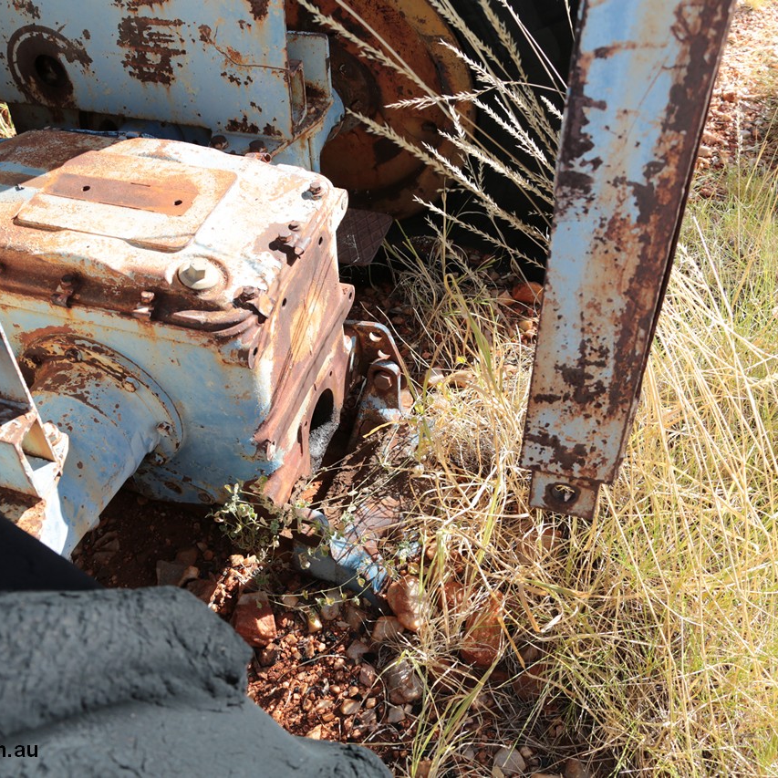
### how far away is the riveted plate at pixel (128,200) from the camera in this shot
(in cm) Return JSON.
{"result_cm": 164.8}

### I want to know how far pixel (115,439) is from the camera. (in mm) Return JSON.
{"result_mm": 1608}

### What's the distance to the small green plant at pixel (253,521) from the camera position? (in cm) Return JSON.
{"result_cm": 178.1}

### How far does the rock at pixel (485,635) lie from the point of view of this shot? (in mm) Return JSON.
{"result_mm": 1711}

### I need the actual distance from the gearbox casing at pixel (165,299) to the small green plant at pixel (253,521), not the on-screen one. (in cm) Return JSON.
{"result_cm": 40.1}

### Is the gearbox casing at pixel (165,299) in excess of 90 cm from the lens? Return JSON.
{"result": true}

